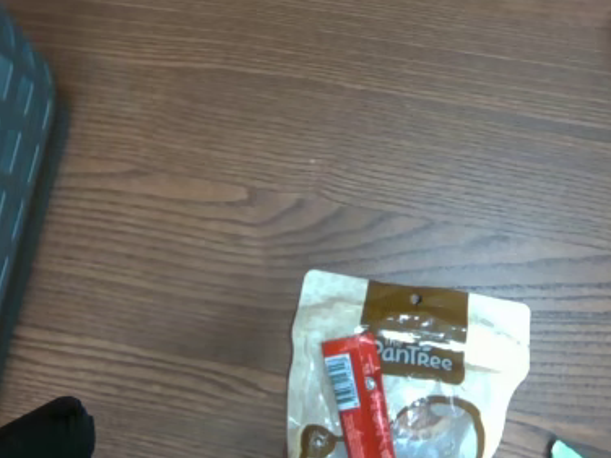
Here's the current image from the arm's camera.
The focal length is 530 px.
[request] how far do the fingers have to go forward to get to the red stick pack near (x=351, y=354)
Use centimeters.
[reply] approx. 19.1 centimetres
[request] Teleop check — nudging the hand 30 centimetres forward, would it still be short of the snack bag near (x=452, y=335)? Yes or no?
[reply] no
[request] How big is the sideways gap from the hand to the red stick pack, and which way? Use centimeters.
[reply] left by 0.7 centimetres
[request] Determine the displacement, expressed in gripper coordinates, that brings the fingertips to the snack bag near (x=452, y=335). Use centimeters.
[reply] right by 5.8 centimetres, down by 13.2 centimetres, forward by 21.0 centimetres
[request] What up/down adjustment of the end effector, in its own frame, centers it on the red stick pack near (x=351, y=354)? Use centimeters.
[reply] down by 13.3 centimetres
